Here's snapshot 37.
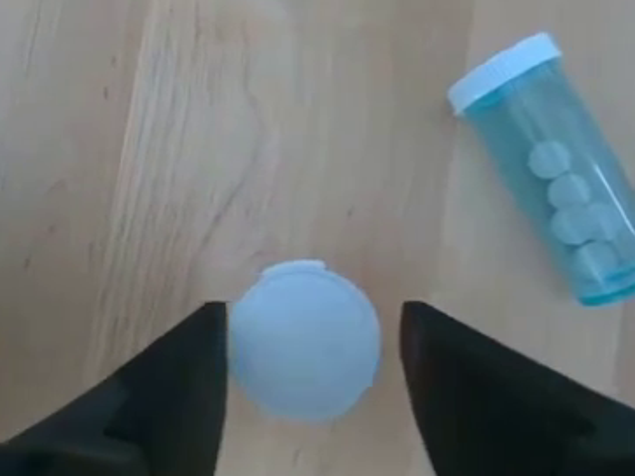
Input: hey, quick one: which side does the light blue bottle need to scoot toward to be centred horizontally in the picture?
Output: Left
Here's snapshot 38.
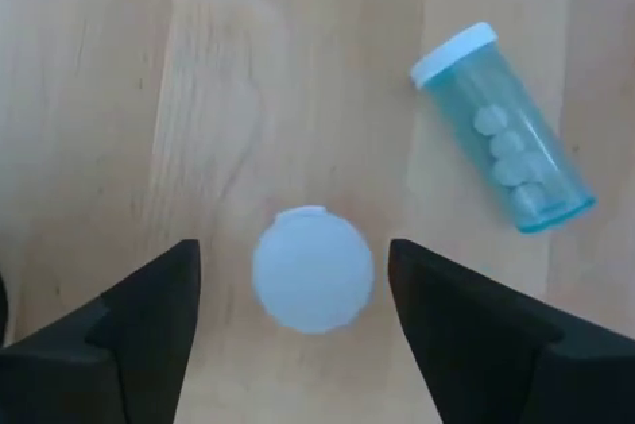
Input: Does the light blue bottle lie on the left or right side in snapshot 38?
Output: Right
